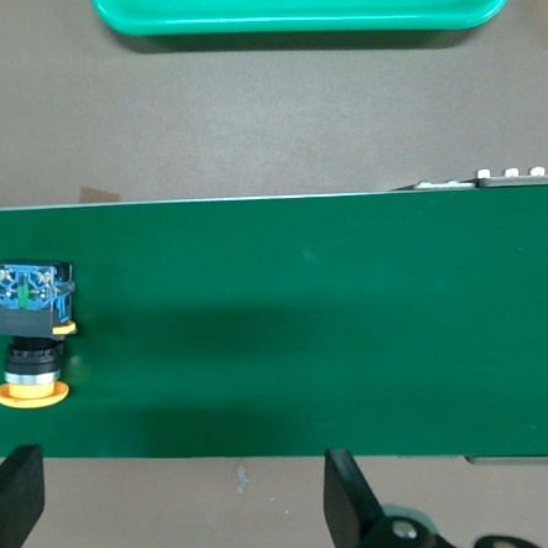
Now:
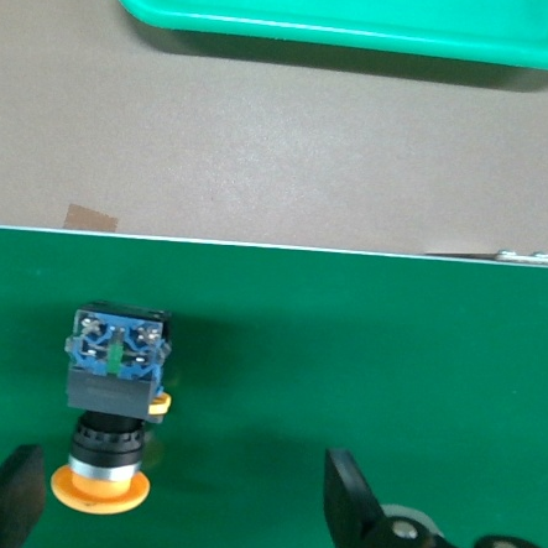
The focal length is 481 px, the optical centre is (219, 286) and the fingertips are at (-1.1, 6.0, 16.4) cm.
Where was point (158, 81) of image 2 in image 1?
[140, 77]
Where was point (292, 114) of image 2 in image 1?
[252, 91]
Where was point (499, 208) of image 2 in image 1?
[433, 149]
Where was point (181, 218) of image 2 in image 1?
[171, 188]
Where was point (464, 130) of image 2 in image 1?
[396, 87]
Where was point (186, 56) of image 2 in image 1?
[161, 55]
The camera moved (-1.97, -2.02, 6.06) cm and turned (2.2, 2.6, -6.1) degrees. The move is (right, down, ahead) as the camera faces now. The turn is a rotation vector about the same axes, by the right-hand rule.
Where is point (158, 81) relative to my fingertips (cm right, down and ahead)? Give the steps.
Match in image 1: (140, 77)
Lens distortion: small
Without the rotation = (140, 77) rotated by (-2.2, -2.6, 6.1) degrees = (140, 89)
Parallax in x = 140 − 158 = -18 px
Pixels from centre = 140 − 219 = -79 px
Depth = (focal length × move right − pixels from centre × move ahead) ÷ parallax = (481 × (-1.97) − (-79) × 6.06) ÷ (-18) = (-947.57 − (-478.74)) ÷ (-18) = -468.83 ÷ (-18) = 26.0 cm
Right of the camera = (x − centre x) × depth ÷ focal length = (158 − 219) × 26.0 ÷ 481 = -3.3 cm
Down from the camera = (y − centre y) × depth ÷ focal length = (81 − 286) × 26.0 ÷ 481 = -11.1 cm
Offset = (right, down, depth) − fingertips = (-3.3, -11.1, 26.0) − (-1.1, 6.0, 16.4) = (-2.2, -17.1, 9.6) cm
Between the fingers? no
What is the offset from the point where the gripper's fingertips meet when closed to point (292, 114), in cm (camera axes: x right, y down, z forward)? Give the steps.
Match in image 1: (252, 91)
Lens distortion: small
Without the rotation = (252, 91) rotated by (-2.2, -2.6, 6.1) degrees = (249, 116)
Parallax in x = 249 − 292 = -43 px
Pixels from centre = 249 − 219 = 30 px
Depth = (focal length × move right − pixels from centre × move ahead) ÷ parallax = (481 × (-1.97) − 30 × 6.06) ÷ (-43) = (-947.57 − 181.8) ÷ (-43) = -1129.37 ÷ (-43) = 26.3 cm
Right of the camera = (x − centre x) × depth ÷ focal length = (292 − 219) × 26.3 ÷ 481 = 4.0 cm
Down from the camera = (y − centre y) × depth ÷ focal length = (114 − 286) × 26.3 ÷ 481 = -9.4 cm
Offset = (right, down, depth) − fingertips = (4.0, -9.4, 26.3) − (-1.1, 6.0, 16.4) = (5.1, -15.4, 9.9) cm
Between the fingers? no
